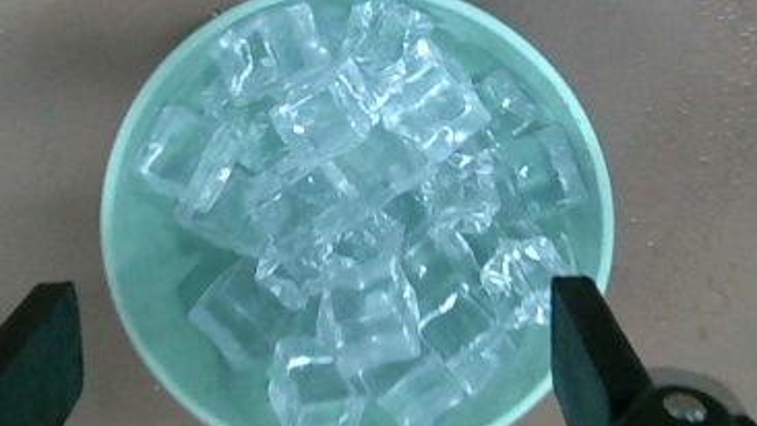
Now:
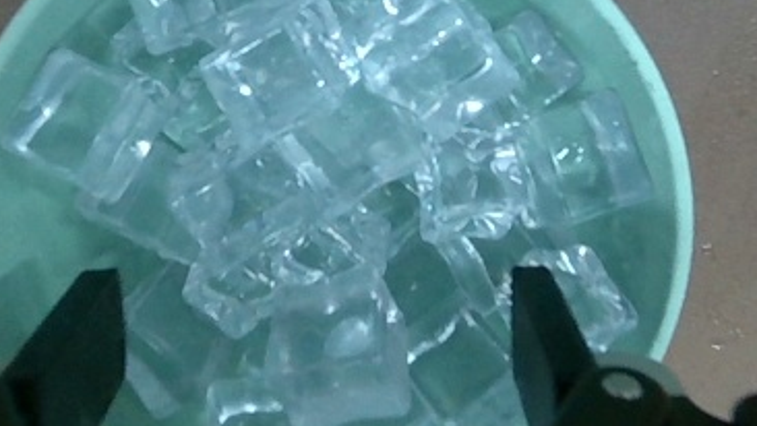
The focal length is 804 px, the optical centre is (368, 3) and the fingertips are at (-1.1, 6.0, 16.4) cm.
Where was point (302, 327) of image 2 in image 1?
[342, 300]
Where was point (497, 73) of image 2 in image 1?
[475, 115]
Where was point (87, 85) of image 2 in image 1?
[187, 129]
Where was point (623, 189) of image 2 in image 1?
[569, 195]
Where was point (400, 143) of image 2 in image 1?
[409, 166]
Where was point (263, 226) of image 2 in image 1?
[312, 227]
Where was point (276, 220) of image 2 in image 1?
[321, 223]
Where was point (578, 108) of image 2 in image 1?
[536, 137]
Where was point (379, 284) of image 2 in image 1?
[396, 267]
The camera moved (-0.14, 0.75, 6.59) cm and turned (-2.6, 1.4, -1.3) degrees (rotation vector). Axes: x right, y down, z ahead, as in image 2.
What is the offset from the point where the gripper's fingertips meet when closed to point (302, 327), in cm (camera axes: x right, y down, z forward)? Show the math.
In image 1: (342, 300)
Lens distortion: small
Corrected for the turn = (342, 300) rotated by (2.6, -1.4, 1.3) degrees = (317, 259)
Disparity in y = 259 - 327 = -68 px
Pixels from centre = 259 - 3 = 256 px
Depth = (focal length * move down - pixels from centre * move ahead) / disparity = (804 * 0.75 - 256 * 6.59) / (-68) = (603 - 1687.04) / (-68) = -1084.04 / (-68) = 15.9 cm
Right of the camera = (x - centre x) * depth / focal length = (302 - 368) * 15.9 / 804 = -1.3 cm
Down from the camera = (y - centre y) * depth / focal length = (327 - 3) * 15.9 / 804 = 6.4 cm
From the fingertips = (right, down, depth) - fingertips = (-1.3, 6.4, 15.9) - (-1.1, 6.0, 16.4) = (-0.2, 0.4, -0.5) cm
If I closed now, would that point be between the fingertips? yes
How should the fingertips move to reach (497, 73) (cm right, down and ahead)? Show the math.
In image 1: (475, 115)
Lens distortion: small
Corrected for the turn = (475, 115) rotated by (2.6, -1.4, 1.3) degrees = (452, 80)
Disparity in x = 452 - 497 = -45 px
Pixels from centre = 452 - 368 = 84 px
Depth = (focal length * move right - pixels from centre * move ahead) / disparity = (804 * (-0.14) - 84 * 6.59) / (-45) = (-112.56 - 553.56) / (-45) = -666.12 / (-45) = 14.8 cm
Right of the camera = (x - centre x) * depth / focal length = (497 - 368) * 14.8 / 804 = 2.4 cm
Down from the camera = (y - centre y) * depth / focal length = (73 - 3) * 14.8 / 804 = 1.3 cm
From the fingertips = (right, down, depth) - fingertips = (2.4, 1.3, 14.8) - (-1.1, 6.0, 16.4) = (3.5, -4.7, -1.6) cm
If I closed now, would that point be between the fingertips? no
